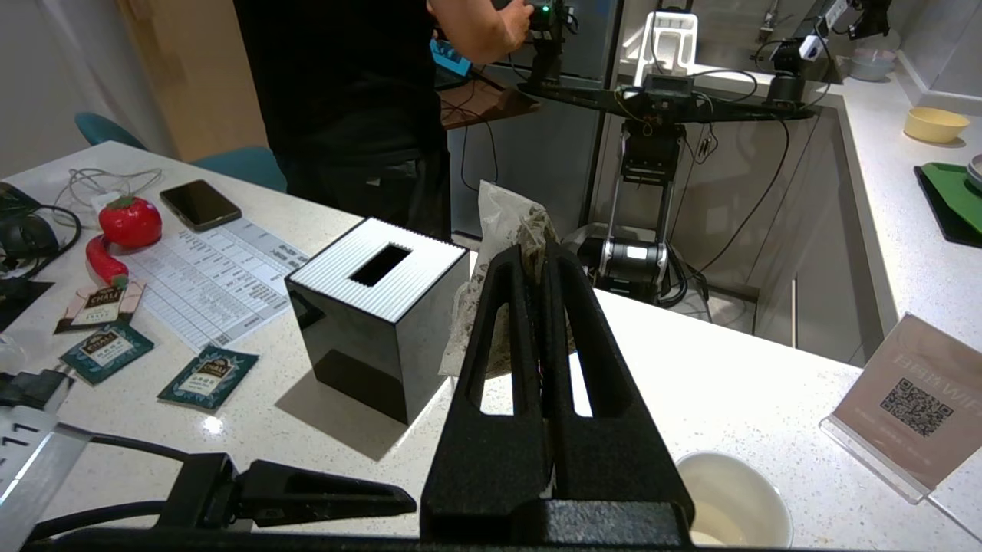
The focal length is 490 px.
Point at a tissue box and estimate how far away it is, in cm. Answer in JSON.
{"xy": [373, 290], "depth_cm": 46.4}
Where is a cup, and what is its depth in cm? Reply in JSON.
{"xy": [741, 510], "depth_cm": 38.0}
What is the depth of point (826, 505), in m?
0.45
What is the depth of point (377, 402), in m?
0.53
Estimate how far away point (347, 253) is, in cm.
50.8
